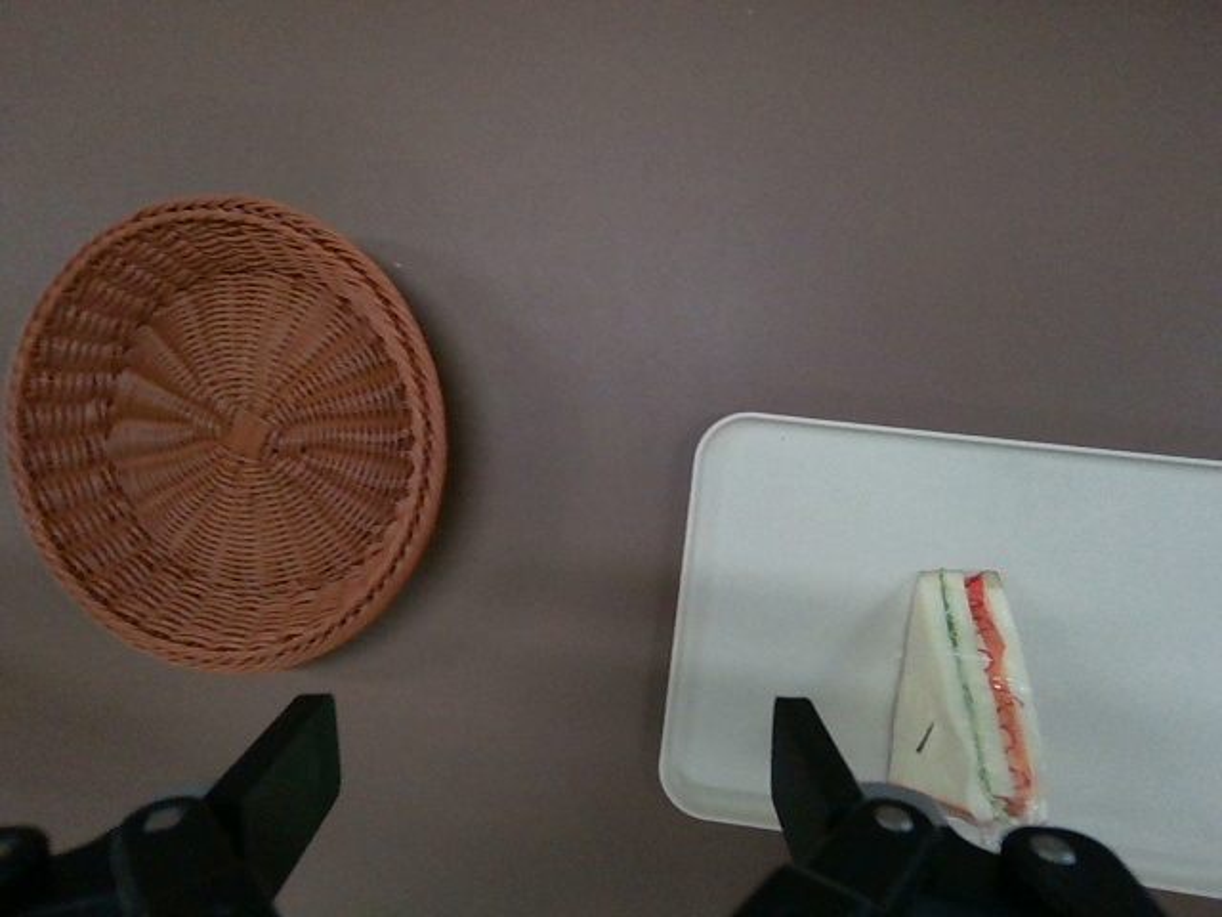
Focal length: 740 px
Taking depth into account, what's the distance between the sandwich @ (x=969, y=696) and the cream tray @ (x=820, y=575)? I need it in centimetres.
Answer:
10.7
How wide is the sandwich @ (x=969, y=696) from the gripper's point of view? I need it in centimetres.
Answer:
7.9
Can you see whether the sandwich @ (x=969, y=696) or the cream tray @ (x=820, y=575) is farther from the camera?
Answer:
cream tray
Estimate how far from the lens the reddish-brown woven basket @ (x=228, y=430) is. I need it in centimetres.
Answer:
49.2
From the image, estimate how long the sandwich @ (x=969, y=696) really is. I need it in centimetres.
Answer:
14.6
